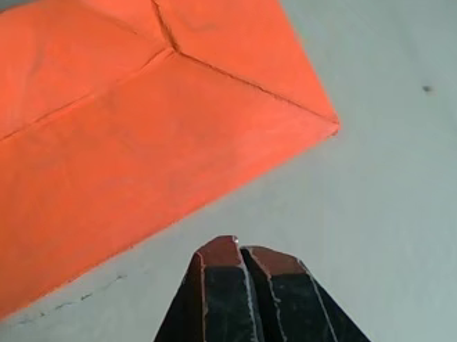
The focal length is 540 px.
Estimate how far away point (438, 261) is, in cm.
18.0
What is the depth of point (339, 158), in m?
0.186
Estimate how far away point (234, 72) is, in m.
0.179
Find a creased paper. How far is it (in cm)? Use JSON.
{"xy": [39, 184], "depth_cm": 15.2}
